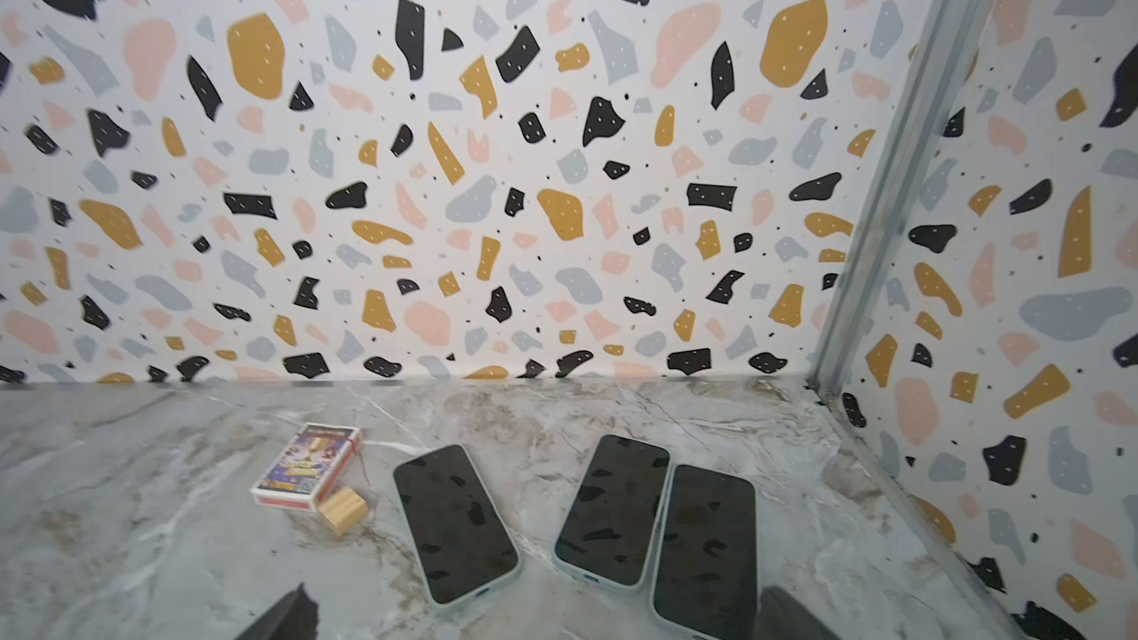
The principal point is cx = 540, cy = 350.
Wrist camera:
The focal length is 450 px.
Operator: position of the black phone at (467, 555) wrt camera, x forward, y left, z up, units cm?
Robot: (35.5, 5.4, -14.8)
